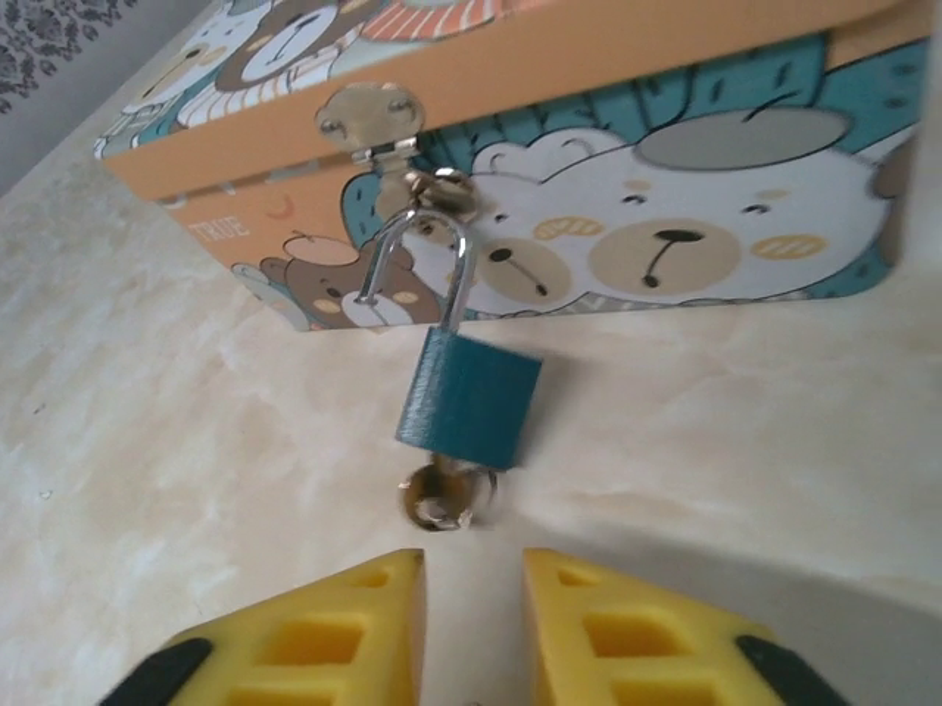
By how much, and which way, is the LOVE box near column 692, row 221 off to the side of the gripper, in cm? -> Roughly 4.1 centimeters to the right.
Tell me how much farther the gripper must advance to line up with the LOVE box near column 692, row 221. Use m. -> 0.039 meters.
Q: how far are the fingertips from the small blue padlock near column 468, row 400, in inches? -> 1.4 inches.
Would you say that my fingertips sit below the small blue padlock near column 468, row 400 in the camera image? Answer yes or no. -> Yes.
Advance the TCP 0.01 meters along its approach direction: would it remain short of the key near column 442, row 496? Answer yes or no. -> Yes
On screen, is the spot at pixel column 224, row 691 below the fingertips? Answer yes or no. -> Yes.
